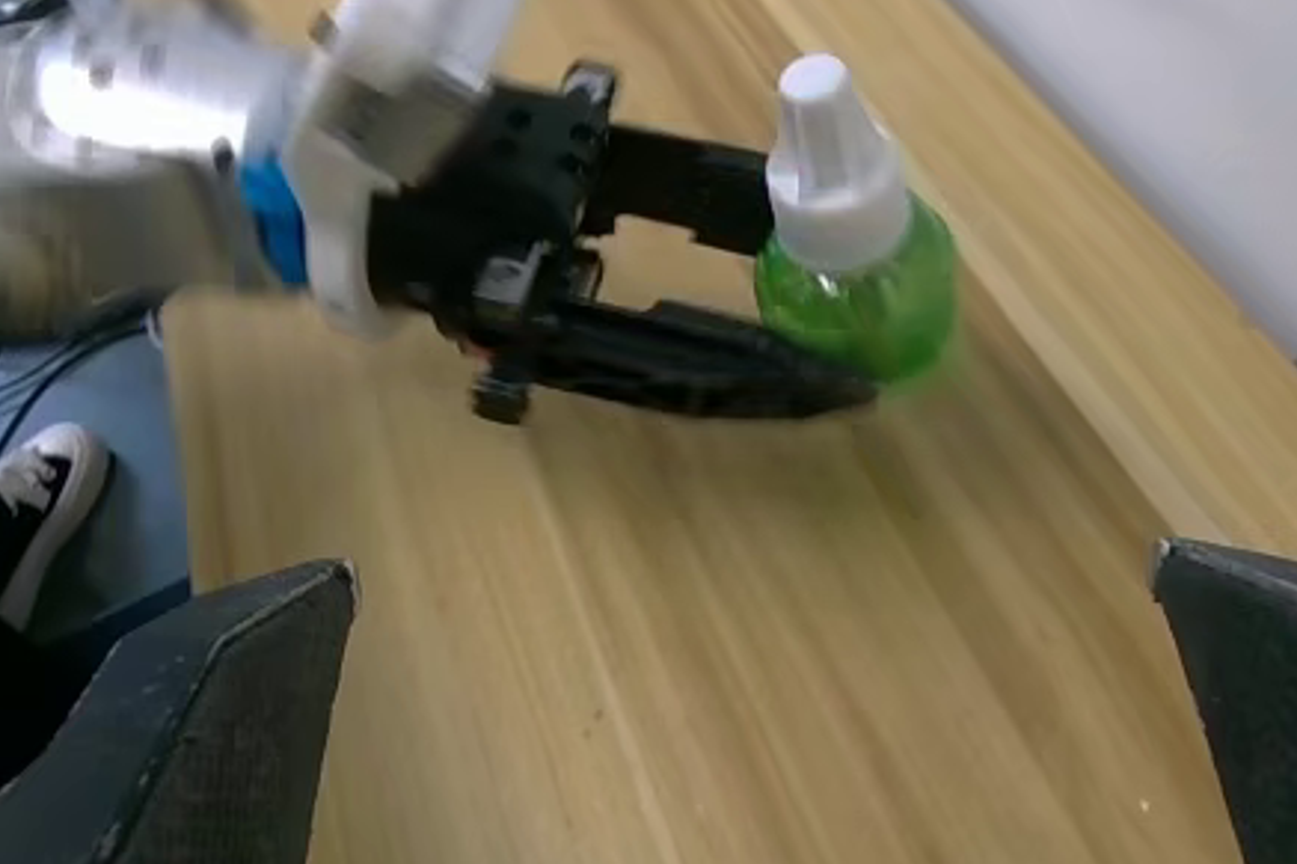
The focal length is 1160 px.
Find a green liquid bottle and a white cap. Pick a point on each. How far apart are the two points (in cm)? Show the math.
Green liquid bottle: pixel (856, 271), depth ≈ 26.8 cm
White cap: pixel (835, 173), depth ≈ 25.1 cm
Difference in the image plane ≈ 2.0 cm
Depth difference = 26.8 - 25.1 = 1.7 cm
Total distance = √(difference in the image plane² + depth difference²) = √(2.0² + 1.7²) = 2.6 cm
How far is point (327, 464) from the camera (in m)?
0.328
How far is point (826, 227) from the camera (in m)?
0.258
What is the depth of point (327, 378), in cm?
34.7
